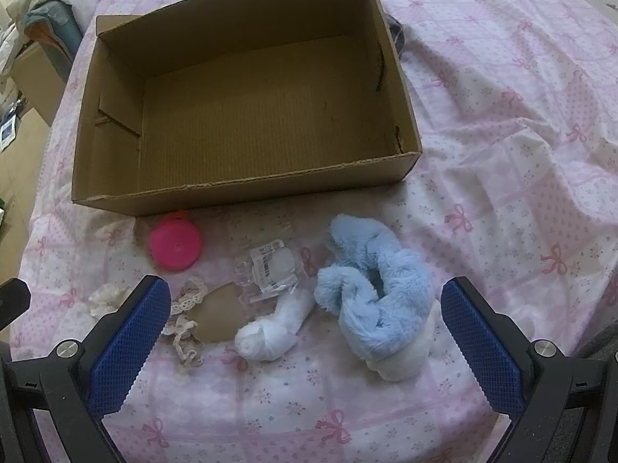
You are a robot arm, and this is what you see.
Suppose the arm on whichever side of the frame is closer handles the pink round toy. Is that the left-side arm?
(A) no
(B) yes
(B)
If I drag the pink round toy straight away from the fluffy blue scrunchie, which way does it move in the image, right or left?
(A) left
(B) right
(A)
In a Cartesian frame with y pointing up over the image, would subtracting the y of the pink round toy from the y of the white sock seen at (272, 329) give a positive or negative number?
(A) negative
(B) positive
(A)
